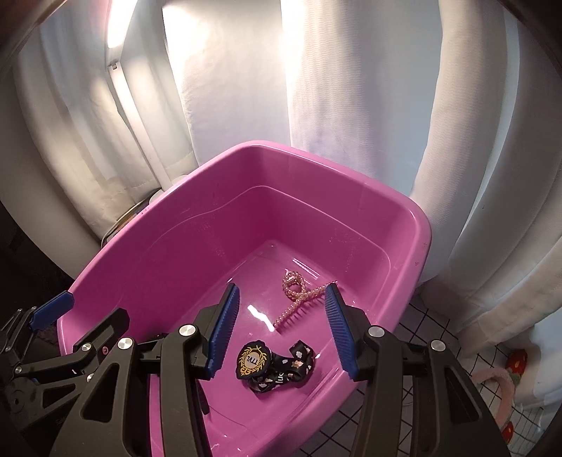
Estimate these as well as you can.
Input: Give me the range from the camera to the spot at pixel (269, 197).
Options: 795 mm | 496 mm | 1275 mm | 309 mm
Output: 309 mm
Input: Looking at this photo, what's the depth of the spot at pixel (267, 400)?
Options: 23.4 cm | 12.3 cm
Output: 23.4 cm
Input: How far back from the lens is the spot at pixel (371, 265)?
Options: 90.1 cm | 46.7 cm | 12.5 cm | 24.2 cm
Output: 24.2 cm
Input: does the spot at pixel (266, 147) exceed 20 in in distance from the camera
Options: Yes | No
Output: No
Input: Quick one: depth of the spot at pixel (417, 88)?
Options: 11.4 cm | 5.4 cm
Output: 11.4 cm
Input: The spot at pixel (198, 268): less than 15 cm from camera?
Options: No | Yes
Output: No
